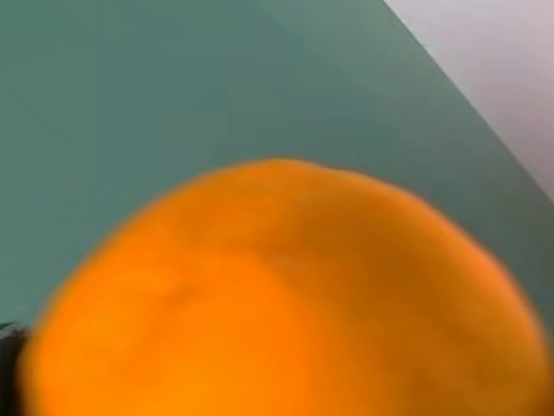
<question>Quick sanity check: point (419, 270) more than 0.041 metres out from the camera? (Y/N)</question>
<answer>Y</answer>
<question>Is point (335, 256) in excess of 0.17 metres from the lens? (Y/N)</question>
<answer>N</answer>
<question>Is point (459, 21) more distant from the camera than 0.33 metres? (Y/N)</question>
<answer>N</answer>
<question>What is the Euclidean distance between point (80, 82) and point (459, 21)? [metres]</question>
<answer>Approximately 0.092 metres.</answer>
<question>So which is further, point (41, 350) or point (382, 31)?</question>
<answer>Point (382, 31) is further.</answer>
